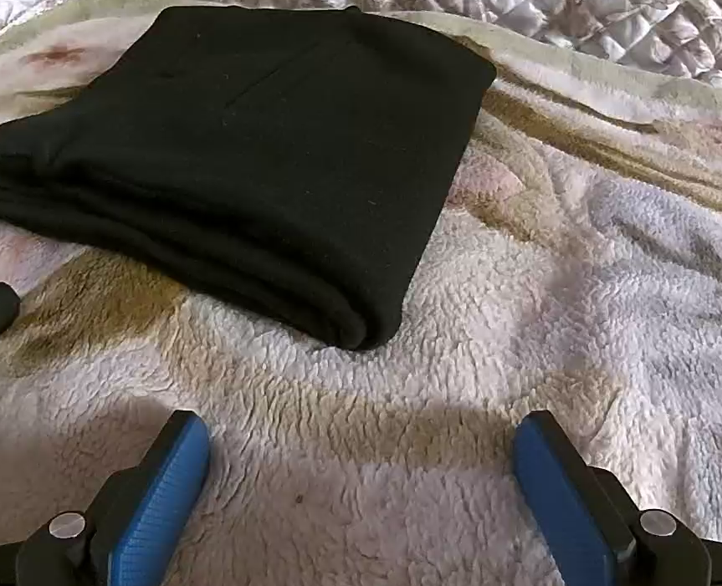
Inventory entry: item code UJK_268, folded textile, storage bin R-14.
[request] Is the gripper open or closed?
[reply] Open
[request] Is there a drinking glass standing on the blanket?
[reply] No
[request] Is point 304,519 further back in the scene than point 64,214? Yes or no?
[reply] No.
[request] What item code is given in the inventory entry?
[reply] The item code is UJK_268.
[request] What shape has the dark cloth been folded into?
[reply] It is folded into a roughly four-sided shape.
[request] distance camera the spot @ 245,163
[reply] 14.4 cm.
